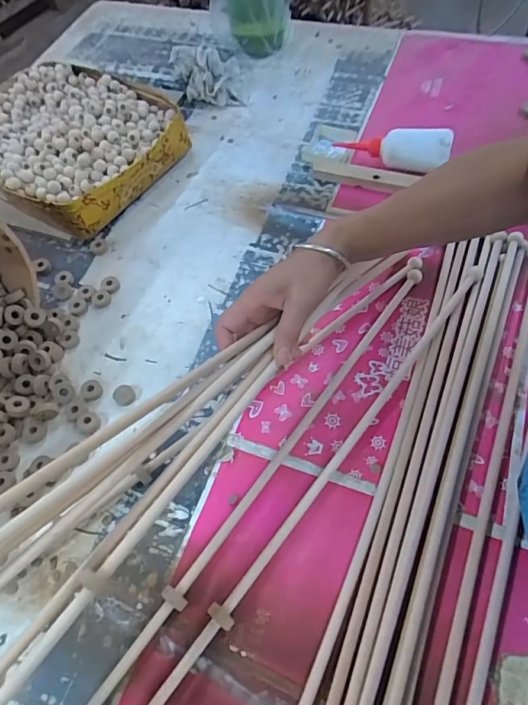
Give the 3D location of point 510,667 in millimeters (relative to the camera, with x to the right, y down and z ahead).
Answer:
(209, 268, 381)

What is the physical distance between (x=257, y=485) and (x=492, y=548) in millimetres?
235

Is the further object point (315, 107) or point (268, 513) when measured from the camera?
point (315, 107)

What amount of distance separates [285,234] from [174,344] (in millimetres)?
233

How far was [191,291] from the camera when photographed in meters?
0.628

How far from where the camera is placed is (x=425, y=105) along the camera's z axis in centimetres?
77.3

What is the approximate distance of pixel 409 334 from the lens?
1.831ft

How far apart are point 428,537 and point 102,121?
2.454 ft

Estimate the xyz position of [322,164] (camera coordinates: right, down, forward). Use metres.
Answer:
(0.092, -0.294, 0.703)

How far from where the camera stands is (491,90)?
2.535 feet

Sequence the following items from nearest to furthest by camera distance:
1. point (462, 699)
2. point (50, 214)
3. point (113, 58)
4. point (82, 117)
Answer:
point (462, 699) → point (50, 214) → point (82, 117) → point (113, 58)

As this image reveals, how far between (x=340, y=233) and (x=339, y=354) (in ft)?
0.576

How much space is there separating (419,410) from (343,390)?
0.087 meters

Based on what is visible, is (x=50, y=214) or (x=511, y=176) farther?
(x=50, y=214)

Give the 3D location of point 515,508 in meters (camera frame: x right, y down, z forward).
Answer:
(0.247, 0.153, 0.441)

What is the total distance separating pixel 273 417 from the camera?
0.521m

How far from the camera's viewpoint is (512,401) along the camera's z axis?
50.0 centimetres

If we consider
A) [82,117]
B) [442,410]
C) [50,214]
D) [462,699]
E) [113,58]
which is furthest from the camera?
[113,58]

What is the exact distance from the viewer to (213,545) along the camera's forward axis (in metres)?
0.453

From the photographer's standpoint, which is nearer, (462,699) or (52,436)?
(462,699)

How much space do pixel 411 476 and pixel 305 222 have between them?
392mm

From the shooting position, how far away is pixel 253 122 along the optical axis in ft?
2.599

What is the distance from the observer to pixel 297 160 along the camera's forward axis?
2.429 feet
